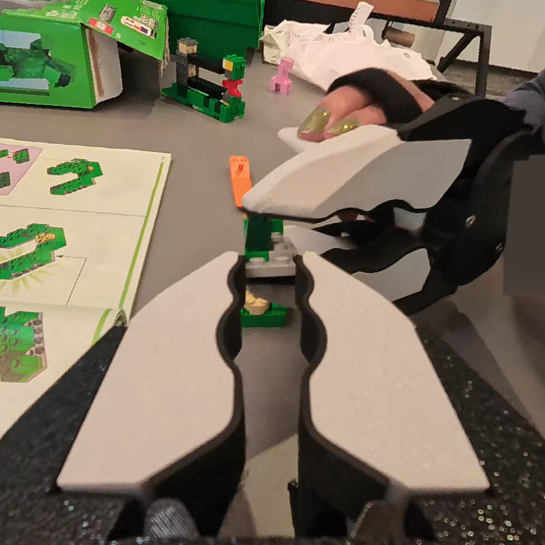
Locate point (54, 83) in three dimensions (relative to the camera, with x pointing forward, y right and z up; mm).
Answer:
(398, -206, 178)

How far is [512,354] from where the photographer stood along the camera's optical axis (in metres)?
0.243

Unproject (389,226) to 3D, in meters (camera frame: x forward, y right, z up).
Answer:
(0.185, 0.052, 0.020)

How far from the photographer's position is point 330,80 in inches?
21.75

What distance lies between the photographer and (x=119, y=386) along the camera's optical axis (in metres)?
0.079

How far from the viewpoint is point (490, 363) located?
23.5 centimetres

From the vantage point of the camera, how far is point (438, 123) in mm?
146

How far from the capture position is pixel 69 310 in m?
0.190

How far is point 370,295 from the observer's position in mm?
107

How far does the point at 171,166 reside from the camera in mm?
359

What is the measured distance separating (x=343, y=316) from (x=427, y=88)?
0.575 feet

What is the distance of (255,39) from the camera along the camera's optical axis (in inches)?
23.56

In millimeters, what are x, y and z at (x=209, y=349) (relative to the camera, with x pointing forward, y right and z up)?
(88, -13, -16)

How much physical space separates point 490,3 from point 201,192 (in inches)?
176.54

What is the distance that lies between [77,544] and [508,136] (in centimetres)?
19.6
